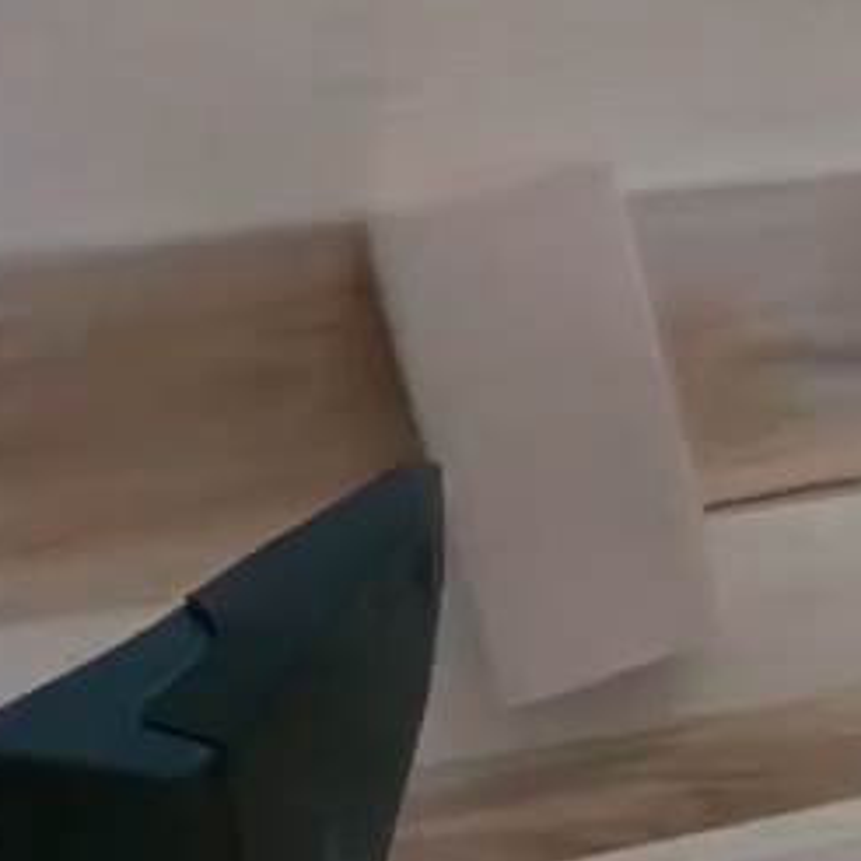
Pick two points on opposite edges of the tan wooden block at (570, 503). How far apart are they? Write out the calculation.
Real size ≈ 6.3 cm
Endpoints: (488, 187), (615, 675)
Apparent size = √((615 − 488)² + (675 − 187)²) = 504 px
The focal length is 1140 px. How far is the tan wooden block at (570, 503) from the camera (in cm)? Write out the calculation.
Distance from the camera = focal length × real size ÷ apparent size = 1140 × 6.3 ÷ 504 = 14.2 cm
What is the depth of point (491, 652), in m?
0.140
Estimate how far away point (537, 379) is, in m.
0.138
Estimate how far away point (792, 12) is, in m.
0.147
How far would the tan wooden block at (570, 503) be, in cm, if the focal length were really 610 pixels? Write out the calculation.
Distance from the camera = focal length × real size ÷ apparent size = 610 × 6.3 ÷ 504 = 7.6 cm
